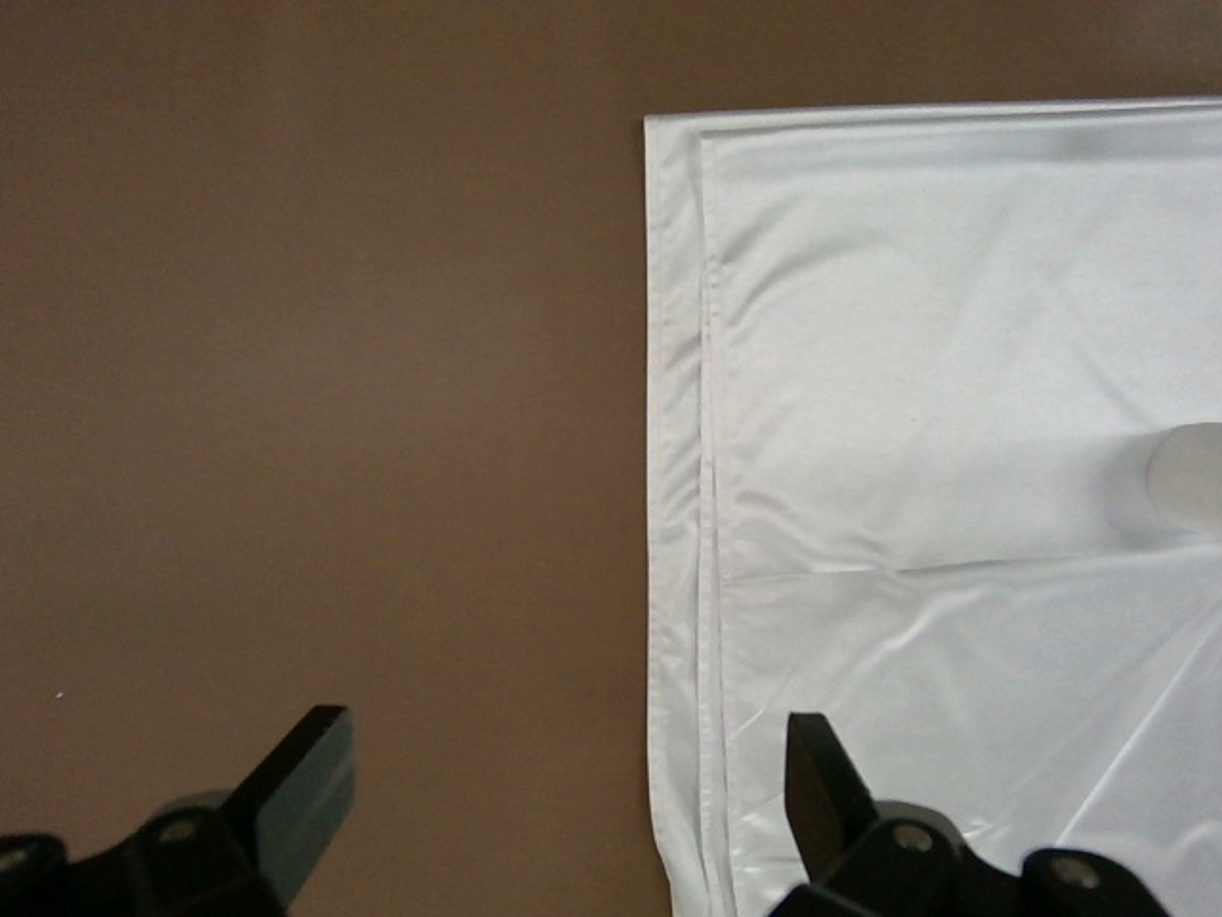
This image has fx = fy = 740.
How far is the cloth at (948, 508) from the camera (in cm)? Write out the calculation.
True size ~ 40.6 cm
Edges: (650, 508), (1150, 508)
Size in pixels = 1150 - 650 = 500 px
Distance = focal length * true size / size in pixels = 740 * 40.6 / 500 = 60.1 cm
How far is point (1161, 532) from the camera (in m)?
0.597
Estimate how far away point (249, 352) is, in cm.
60.8
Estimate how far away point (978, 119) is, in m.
0.572
